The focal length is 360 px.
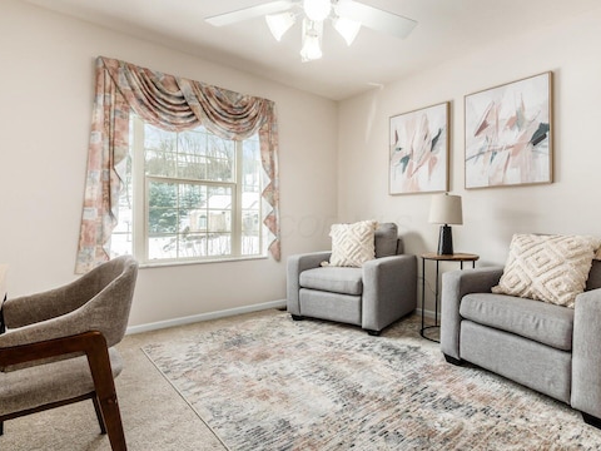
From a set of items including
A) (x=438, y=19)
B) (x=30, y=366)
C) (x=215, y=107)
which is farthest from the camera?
(x=215, y=107)

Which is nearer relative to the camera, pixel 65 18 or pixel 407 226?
pixel 65 18

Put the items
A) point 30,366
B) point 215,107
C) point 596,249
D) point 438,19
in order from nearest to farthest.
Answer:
point 30,366
point 596,249
point 438,19
point 215,107

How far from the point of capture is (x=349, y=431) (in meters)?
1.63

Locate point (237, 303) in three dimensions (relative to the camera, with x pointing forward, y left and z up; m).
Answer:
(3.76, 0.63, -0.80)

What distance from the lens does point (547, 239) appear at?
219 centimetres

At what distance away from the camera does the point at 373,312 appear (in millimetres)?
2883

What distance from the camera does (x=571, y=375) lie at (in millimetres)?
1641

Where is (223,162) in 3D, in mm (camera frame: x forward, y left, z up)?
(3750, 769, 645)

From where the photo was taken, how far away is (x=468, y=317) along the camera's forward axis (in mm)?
2175

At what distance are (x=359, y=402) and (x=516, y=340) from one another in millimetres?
937

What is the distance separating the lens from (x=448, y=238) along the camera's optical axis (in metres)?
2.94

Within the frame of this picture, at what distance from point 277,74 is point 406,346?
9.58 ft

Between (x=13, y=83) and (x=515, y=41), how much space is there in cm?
380

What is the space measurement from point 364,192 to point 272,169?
3.70 feet

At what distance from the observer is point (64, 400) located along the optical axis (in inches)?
51.6

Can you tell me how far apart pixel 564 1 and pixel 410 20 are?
133 cm

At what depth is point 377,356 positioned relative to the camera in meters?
2.49

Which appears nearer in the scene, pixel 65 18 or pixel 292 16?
pixel 292 16

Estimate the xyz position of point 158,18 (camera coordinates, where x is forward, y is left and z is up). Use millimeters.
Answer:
(2829, 1061, 1568)

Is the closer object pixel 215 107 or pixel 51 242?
pixel 51 242

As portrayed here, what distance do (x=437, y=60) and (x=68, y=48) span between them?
3.08 metres

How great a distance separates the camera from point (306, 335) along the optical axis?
9.85ft
